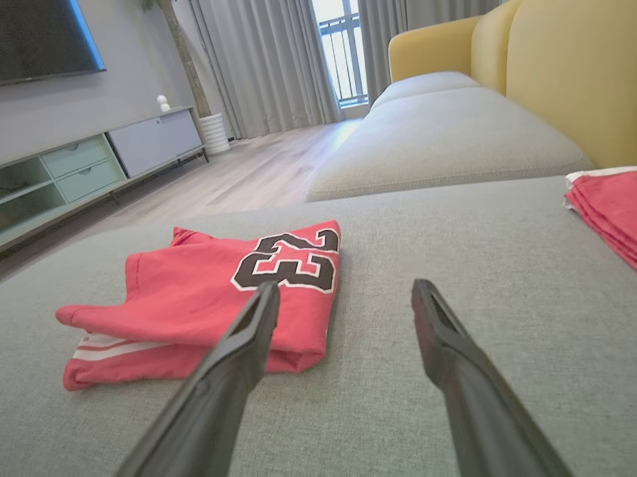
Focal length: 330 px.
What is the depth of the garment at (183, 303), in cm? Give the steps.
Actual size ≈ 21.5 cm
Endpoints: (55, 314), (336, 291)
Apparent size = √((336 - 55)² + (314 - 291)²) = 282 px
Distance = focal length × actual size / apparent size = 330 × 21.5 / 282 = 25.2 cm
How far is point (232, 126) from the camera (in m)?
3.857
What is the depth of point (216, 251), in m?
0.278
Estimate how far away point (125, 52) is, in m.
2.543
